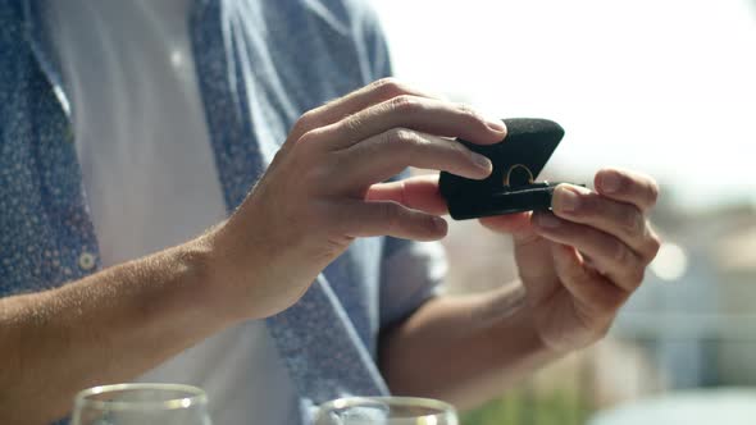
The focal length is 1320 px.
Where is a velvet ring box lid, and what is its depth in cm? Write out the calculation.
Position in the image: (506, 173)
Endpoints: (452, 216), (561, 128)
Apparent size = sqrt((561 - 452)**2 + (216 - 128)**2) = 140 px
Real size ~ 6.6 cm
Depth = focal length * real size / apparent size = 1320 * 6.6 / 140 = 62.2 cm
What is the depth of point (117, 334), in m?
0.599
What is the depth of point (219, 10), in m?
0.747
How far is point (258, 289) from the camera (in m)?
0.584
